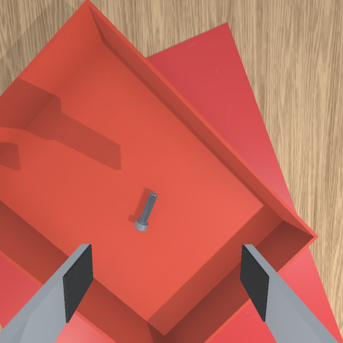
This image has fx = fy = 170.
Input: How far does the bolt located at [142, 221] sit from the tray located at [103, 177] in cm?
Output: 7.2
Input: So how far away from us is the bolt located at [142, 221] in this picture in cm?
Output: 20.5
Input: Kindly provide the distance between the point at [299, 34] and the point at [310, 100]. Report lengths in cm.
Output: 8.0
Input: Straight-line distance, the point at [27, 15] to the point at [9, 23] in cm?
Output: 2.2
